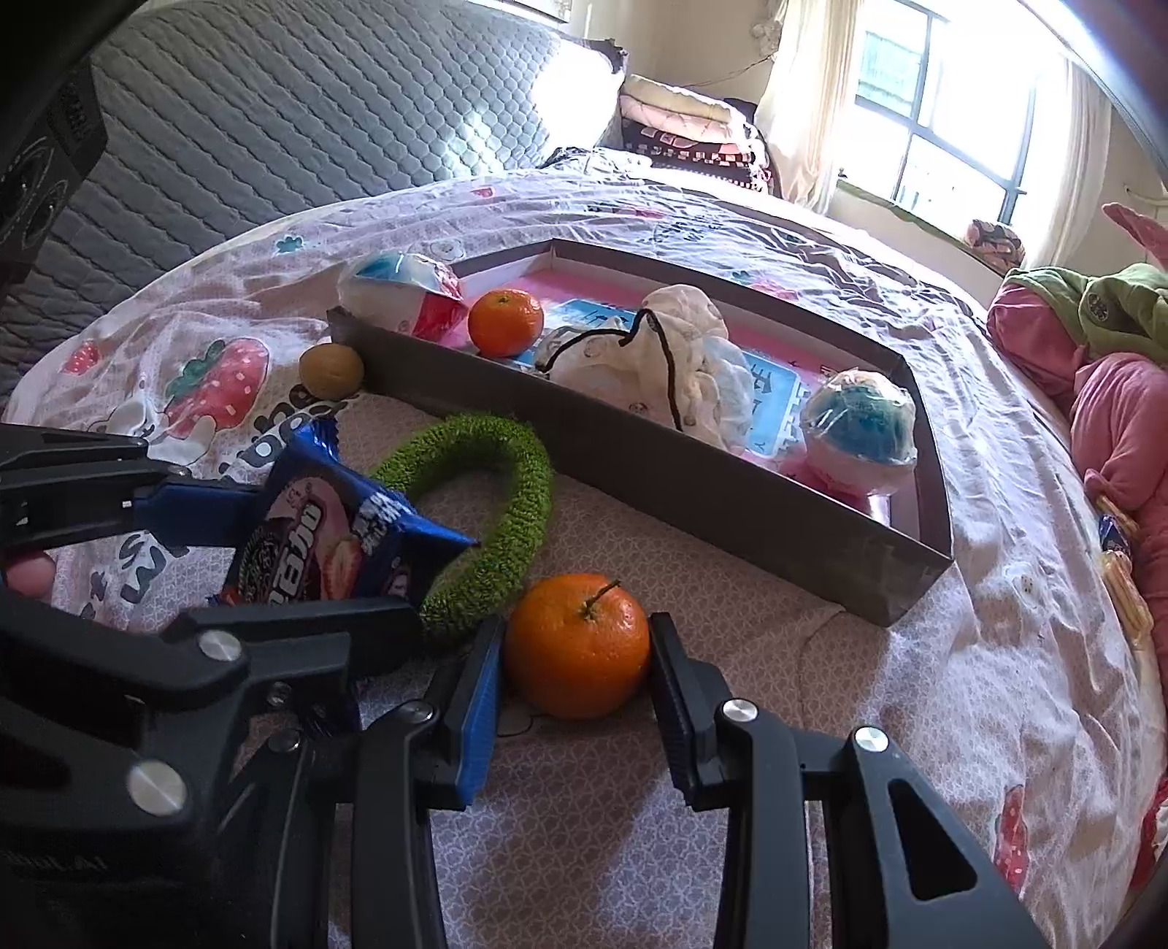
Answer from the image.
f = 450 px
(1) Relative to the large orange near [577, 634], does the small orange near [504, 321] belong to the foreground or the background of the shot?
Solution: The background
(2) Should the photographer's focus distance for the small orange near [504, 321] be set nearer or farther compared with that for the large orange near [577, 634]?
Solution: Farther
